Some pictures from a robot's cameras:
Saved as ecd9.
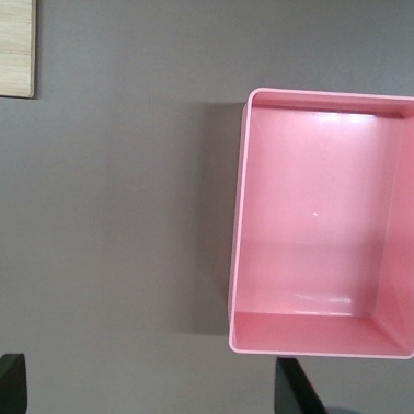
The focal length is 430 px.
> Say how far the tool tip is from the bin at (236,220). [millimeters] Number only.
396
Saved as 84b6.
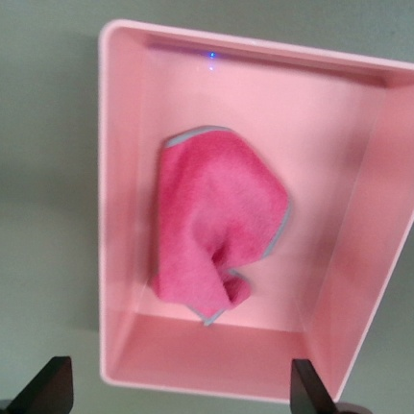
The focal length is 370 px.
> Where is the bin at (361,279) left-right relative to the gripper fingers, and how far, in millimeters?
right by 159
